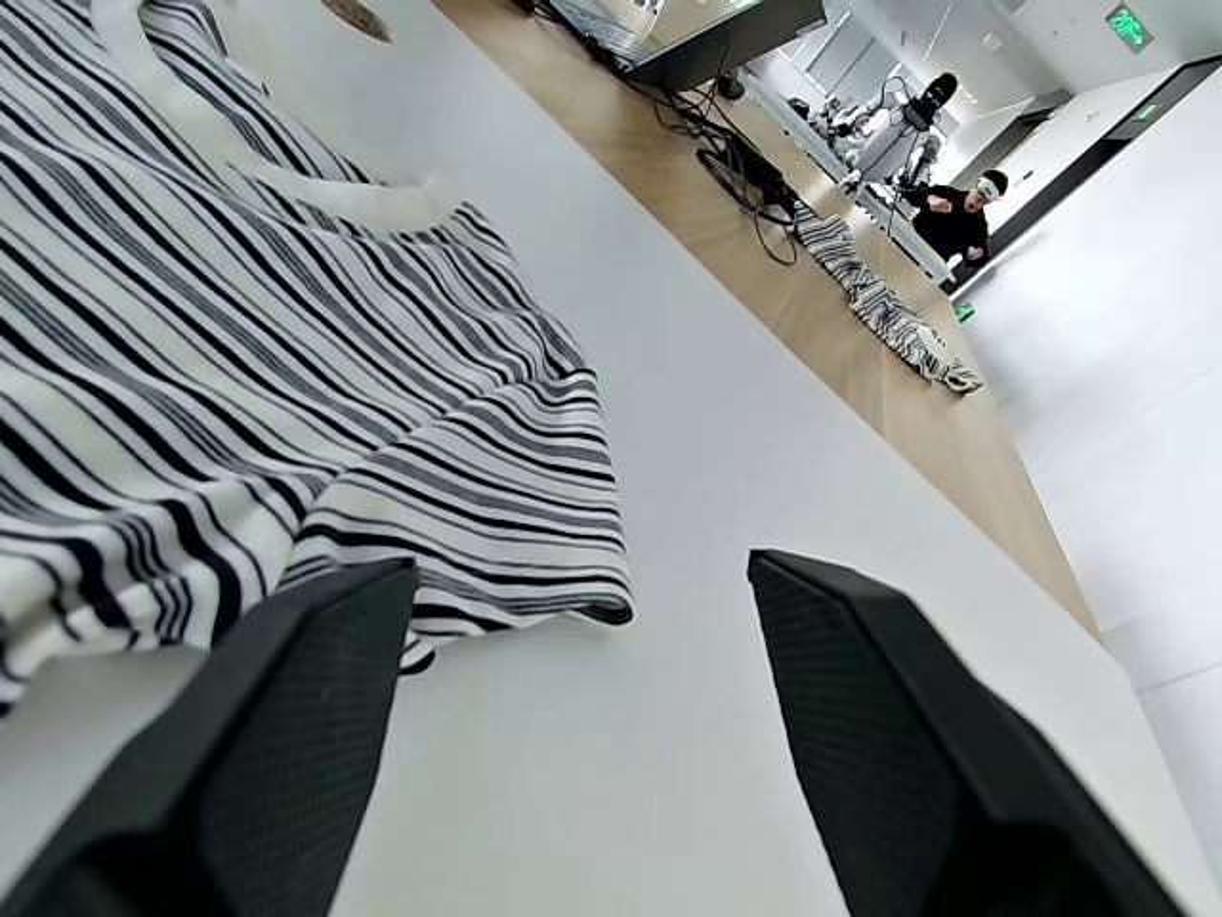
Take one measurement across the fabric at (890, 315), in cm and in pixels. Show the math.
Actual span ~ 32.3 cm
Endpoints: (798, 208), (958, 393)
Span in the image = sqrt((958 - 798)**2 + (393 - 208)**2) = 245 px
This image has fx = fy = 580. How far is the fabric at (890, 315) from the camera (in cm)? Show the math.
Depth = focal length * actual span / span in the image = 580 * 32.3 / 245 = 76.5 cm
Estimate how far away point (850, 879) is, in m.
0.07
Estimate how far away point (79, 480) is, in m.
0.10
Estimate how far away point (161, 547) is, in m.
0.10
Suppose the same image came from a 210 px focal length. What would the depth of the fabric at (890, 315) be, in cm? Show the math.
Depth = focal length * actual span / span in the image = 210 * 32.3 / 245 = 27.7 cm
